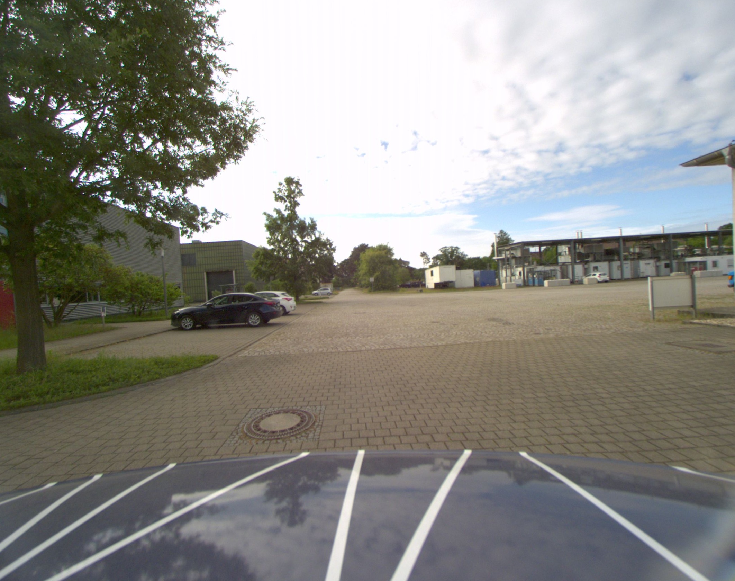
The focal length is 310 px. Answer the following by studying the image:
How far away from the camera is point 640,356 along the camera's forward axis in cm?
621

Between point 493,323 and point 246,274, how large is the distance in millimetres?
48918

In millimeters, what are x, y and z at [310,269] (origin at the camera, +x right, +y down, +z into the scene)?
(-5947, -2136, 32253)

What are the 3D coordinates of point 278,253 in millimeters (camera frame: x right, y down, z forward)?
(-10100, -4074, 35184)

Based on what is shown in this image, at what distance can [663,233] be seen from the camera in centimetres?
4970

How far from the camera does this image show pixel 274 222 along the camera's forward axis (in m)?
31.9

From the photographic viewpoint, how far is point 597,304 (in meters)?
16.3

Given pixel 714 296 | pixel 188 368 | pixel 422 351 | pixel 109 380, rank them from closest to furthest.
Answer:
pixel 109 380, pixel 188 368, pixel 422 351, pixel 714 296

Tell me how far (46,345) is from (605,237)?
62.5 metres

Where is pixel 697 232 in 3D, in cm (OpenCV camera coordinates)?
(5136, -896, 5017)

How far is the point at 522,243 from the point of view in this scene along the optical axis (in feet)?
160

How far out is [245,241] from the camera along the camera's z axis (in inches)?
2118

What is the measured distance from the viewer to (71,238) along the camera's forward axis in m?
5.99

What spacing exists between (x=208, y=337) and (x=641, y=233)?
6207cm

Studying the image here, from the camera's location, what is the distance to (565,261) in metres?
51.8

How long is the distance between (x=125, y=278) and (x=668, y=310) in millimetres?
20562

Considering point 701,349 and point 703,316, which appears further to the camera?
point 703,316

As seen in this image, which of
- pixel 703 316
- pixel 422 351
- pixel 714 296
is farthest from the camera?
pixel 714 296

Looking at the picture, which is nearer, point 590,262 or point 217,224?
point 217,224

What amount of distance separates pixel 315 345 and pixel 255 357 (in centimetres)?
185

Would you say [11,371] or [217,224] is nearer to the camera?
[11,371]

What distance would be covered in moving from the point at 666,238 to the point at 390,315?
61.7 metres

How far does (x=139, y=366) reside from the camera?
21.8 ft
